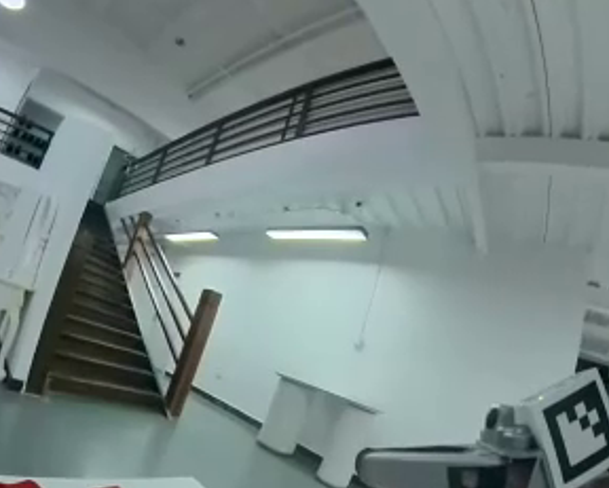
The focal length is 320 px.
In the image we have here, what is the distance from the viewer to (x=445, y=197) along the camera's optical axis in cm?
308.4

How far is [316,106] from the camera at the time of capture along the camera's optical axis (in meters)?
3.613

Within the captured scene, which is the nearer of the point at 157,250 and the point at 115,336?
the point at 115,336

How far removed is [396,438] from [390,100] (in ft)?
9.805

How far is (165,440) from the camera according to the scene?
1861 millimetres

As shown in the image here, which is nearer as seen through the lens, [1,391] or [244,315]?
[1,391]

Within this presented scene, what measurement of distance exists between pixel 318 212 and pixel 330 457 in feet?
8.617

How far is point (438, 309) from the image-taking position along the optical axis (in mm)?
3187

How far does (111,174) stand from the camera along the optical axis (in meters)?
5.874

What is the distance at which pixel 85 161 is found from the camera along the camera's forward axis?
2.179 m

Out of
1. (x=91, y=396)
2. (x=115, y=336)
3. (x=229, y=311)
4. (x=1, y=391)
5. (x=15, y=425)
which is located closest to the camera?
(x=15, y=425)

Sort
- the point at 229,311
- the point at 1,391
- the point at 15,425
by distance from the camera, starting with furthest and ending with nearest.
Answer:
1. the point at 229,311
2. the point at 1,391
3. the point at 15,425

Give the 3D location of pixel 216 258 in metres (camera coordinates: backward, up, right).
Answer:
(-4.923, -0.195, -1.317)

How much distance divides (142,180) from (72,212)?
3413 mm

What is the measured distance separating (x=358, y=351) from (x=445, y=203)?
1.604 metres

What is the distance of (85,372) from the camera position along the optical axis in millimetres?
2008

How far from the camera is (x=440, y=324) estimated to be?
122.43 inches

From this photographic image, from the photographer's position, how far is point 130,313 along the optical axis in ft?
10.796

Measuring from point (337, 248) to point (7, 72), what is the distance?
20.227 ft

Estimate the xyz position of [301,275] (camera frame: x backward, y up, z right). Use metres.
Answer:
(-4.084, -0.380, -0.031)

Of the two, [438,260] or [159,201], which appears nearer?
[438,260]

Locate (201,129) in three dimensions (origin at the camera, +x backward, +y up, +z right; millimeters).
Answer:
(-4638, 1711, -1356)

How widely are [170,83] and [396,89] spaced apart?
519.8 cm
